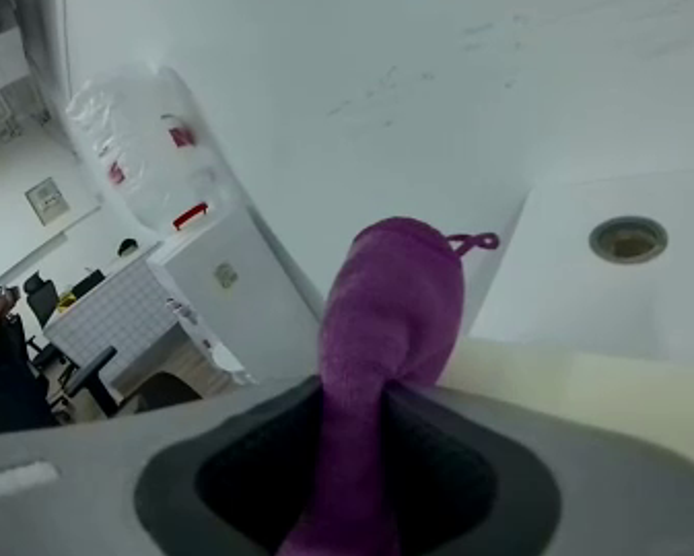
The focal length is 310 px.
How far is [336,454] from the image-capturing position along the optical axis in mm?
102

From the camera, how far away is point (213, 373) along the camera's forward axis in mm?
1849

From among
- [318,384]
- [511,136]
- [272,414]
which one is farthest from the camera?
[511,136]

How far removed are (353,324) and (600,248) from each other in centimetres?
25.8

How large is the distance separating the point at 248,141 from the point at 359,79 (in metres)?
0.378

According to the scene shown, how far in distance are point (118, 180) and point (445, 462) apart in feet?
3.142

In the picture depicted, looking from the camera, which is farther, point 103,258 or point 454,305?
point 103,258

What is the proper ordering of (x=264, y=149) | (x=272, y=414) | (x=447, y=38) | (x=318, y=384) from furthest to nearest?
(x=264, y=149)
(x=447, y=38)
(x=318, y=384)
(x=272, y=414)

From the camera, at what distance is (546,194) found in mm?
328

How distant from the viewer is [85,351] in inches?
72.18

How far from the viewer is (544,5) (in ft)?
0.673

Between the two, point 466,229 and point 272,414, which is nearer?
point 272,414

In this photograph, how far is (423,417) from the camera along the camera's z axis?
8.5 cm

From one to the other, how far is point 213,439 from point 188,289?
31.81 inches

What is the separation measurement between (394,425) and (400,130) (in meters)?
0.419

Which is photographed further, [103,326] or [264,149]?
[103,326]

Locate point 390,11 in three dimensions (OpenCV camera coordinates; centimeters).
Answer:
(5.6, -32.9, 30.0)

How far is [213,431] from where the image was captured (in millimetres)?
72

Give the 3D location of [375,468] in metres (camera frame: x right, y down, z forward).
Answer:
(0.010, 0.066, 0.102)

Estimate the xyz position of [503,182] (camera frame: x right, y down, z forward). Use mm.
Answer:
(210, -123, 375)

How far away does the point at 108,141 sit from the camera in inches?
25.61

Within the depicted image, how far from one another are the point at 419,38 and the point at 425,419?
0.404m

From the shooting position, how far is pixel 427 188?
18.11 inches
